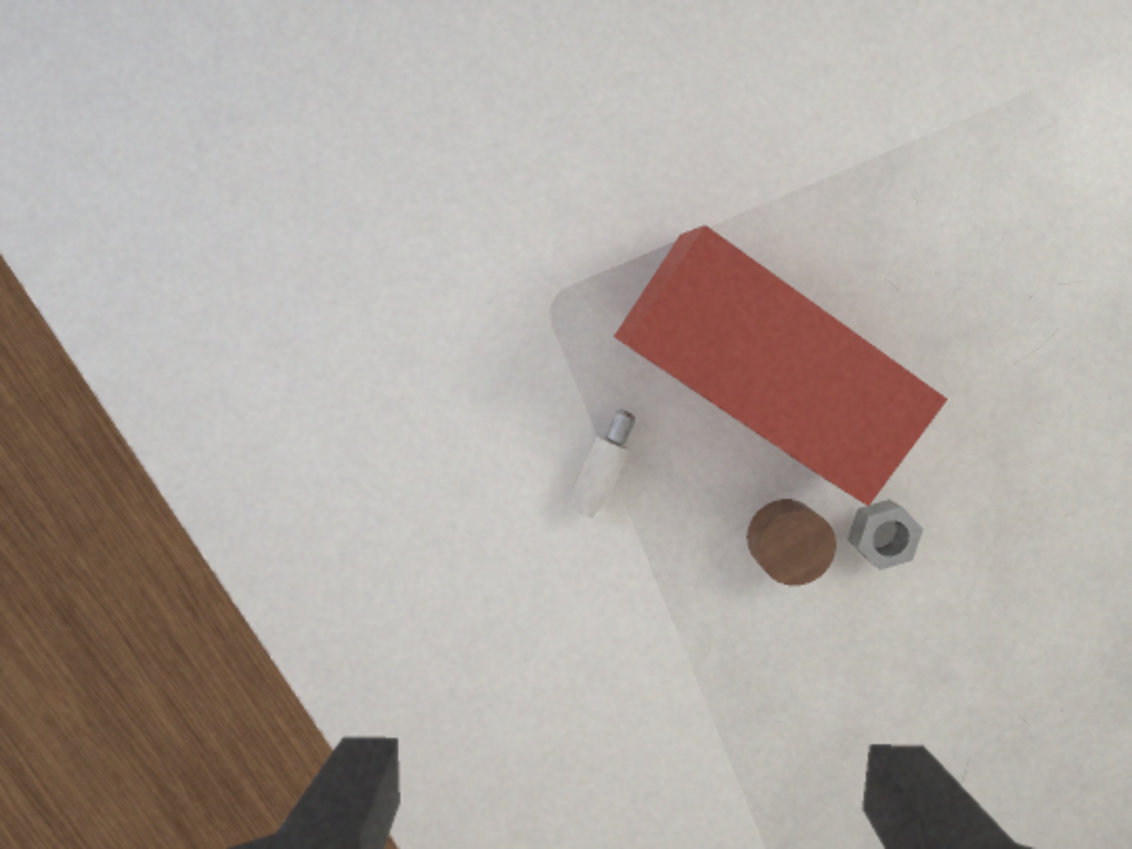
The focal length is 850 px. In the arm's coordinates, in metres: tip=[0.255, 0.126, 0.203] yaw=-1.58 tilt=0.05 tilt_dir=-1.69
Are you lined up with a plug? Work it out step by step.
Plug: pixel (602, 466)
Where the gripper would land: (563, 459)
Offset right in the image: about 0.016 m
Offset up in the image: about 0.000 m
Image right, in the arm's axes = (cos(yaw), sin(yaw)) = (cos(-1.58), sin(-1.58)) = (-0.009, -1.000)
Image up, in the arm's axes = (-sin(yaw), cos(yaw)) = (1.000, -0.009)
Move = offset right * image right + offset up * image up = 0.016 * (-0.009, -1.000) + 0.000 * (1.000, -0.009) = (0.000, -0.016) m
New position = tip + move = (0.255, 0.126) + (0.000, -0.016) = (0.255, 0.110) m
Length of the move = sqrt(0.000^2 + (-0.016)^2) = 0.016 m
Lined up (within 0.02 m)? 0.016 < 0.02, so yes
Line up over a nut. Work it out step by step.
Nut: pixel (900, 541)
Where the gripper would land: (563, 459)
Offset right in the image: about 0.150 m
Offset up in the image: about -0.035 m
Image right, in the arm's axes = (cos(yaw), sin(yaw)) = (cos(-1.58), sin(-1.58)) = (-0.009, -1.000)
Image up, in the arm's axes = (-sin(yaw), cos(yaw)) = (1.000, -0.009)
Move = offset right * image right + offset up * image up = 0.150 * (-0.009, -1.000) + (-0.035) * (1.000, -0.009) = (-0.036, -0.150) m
New position = tip + move = (0.255, 0.126) + (-0.036, -0.150) = (0.219, -0.024) m
Length of the move = sqrt((-0.036)^2 + (-0.150)^2) = 0.154 m
Lined up before moving (within 0.02 m)? 0.154 >= 0.02, so no
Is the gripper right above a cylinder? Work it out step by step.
Cylinder: pixel (791, 541)
Where the gripper would land: (563, 459)
Offset right in the image: about 0.096 m
Offset up in the image: about -0.030 m
Image right, in the arm's axes = (cos(yaw), sin(yaw)) = (cos(-1.58), sin(-1.58)) = (-0.009, -1.000)
Image up, in the arm's axes = (-sin(yaw), cos(yaw)) = (1.000, -0.009)
Move = offset right * image right + offset up * image up = 0.096 * (-0.009, -1.000) + (-0.030) * (1.000, -0.009) = (-0.031, -0.096) m
New position = tip + move = (0.255, 0.126) + (-0.031, -0.096) = (0.224, 0.030) m
Length of the move = sqrt((-0.031)^2 + (-0.096)^2) = 0.101 m
Lined up (within 0.02 m)? 0.101 >= 0.02, so no
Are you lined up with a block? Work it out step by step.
Block: pixel (778, 363)
Where the gripper would land: (563, 459)
Offset right in the image: about 0.077 m
Offset up in the image: about 0.047 m
Image right, in the arm's axes = (cos(yaw), sin(yaw)) = (cos(-1.58), sin(-1.58)) = (-0.009, -1.000)
Image up, in the arm's axes = (-sin(yaw), cos(yaw)) = (1.000, -0.009)
Move = offset right * image right + offset up * image up = 0.077 * (-0.009, -1.000) + 0.047 * (1.000, -0.009) = (0.046, -0.077) m
New position = tip + move = (0.255, 0.126) + (0.046, -0.077) = (0.301, 0.049) m
Length of the move = sqrt(0.046^2 + (-0.077)^2) = 0.090 m
Lined up (within 0.02 m)? 0.090 >= 0.02, so no
